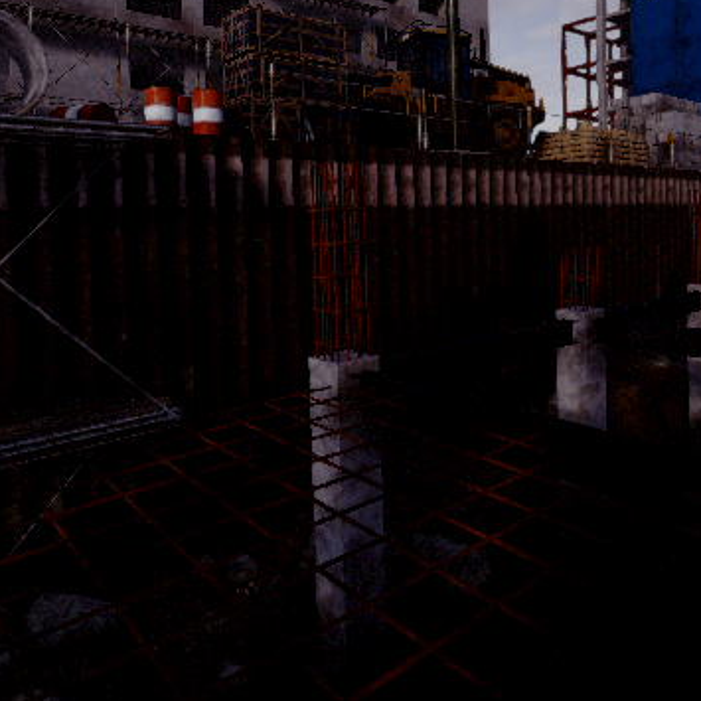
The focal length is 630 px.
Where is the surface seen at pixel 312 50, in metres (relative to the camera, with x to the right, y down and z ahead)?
(-0.77, -6.31, 12.56)

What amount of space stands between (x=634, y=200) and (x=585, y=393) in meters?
11.0

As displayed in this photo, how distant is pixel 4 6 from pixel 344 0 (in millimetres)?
18394

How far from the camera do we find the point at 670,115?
2110 cm

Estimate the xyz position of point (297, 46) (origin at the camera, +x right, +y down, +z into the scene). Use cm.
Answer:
(-108, -628, 1236)

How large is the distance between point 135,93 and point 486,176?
80.5ft

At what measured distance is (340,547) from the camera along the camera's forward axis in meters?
7.99

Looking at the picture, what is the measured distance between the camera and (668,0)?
4146 centimetres

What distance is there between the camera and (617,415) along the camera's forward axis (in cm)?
1506

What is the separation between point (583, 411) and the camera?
10.7 metres

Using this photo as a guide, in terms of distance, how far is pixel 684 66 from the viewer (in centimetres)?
4159

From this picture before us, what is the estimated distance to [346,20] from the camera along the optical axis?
132 ft

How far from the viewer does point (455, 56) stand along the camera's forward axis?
14.5 m

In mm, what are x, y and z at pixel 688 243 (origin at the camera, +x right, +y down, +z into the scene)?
(12340, -3866, 21240)

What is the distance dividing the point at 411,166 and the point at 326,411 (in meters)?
7.40

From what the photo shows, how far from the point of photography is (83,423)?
924 cm
